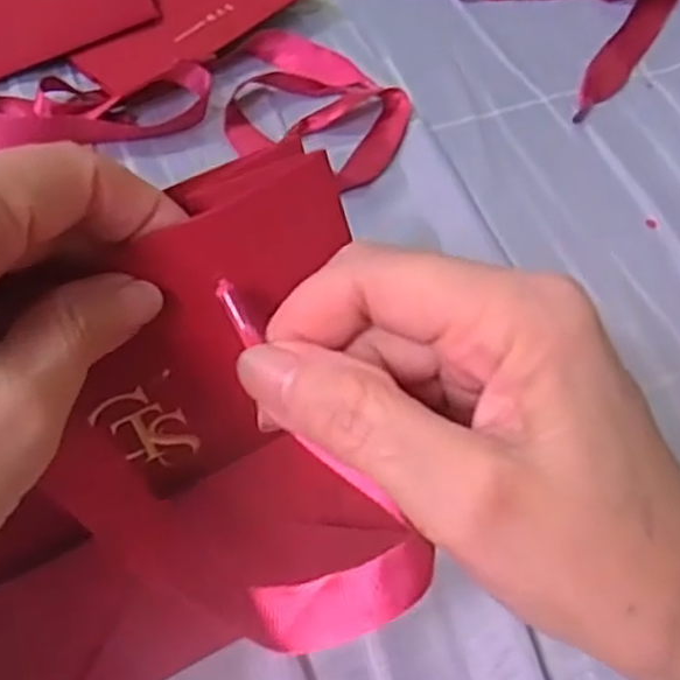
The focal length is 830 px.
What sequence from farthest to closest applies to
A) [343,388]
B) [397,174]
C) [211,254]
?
[397,174]
[211,254]
[343,388]

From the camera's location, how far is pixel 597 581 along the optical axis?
0.164 meters

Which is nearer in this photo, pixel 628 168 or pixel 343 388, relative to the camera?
pixel 343 388

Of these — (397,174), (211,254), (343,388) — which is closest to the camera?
(343,388)

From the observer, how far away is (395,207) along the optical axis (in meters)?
0.392

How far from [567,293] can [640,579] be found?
56mm

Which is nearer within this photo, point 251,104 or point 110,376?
point 110,376

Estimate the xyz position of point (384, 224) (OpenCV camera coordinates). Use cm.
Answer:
(2.0, -5.5, 38.6)

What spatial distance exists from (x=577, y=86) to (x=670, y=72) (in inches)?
2.19

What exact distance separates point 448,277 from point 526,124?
283 millimetres

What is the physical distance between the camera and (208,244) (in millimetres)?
188

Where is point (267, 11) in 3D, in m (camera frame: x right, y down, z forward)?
(-0.041, -0.186, 0.451)

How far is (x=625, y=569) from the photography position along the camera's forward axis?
165 millimetres

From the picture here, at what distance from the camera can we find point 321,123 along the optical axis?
41.9cm

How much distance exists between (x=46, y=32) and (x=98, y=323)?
326 mm

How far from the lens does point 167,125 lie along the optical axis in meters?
0.410

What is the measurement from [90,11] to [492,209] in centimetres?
24.5

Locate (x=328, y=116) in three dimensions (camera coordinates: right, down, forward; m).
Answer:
(-0.006, -0.117, 0.422)

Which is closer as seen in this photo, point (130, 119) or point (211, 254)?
point (211, 254)

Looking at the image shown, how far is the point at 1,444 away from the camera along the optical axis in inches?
5.21

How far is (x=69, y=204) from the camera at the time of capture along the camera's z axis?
15.6 centimetres

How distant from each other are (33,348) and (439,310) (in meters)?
0.083

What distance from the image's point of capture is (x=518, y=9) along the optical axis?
49.1 centimetres
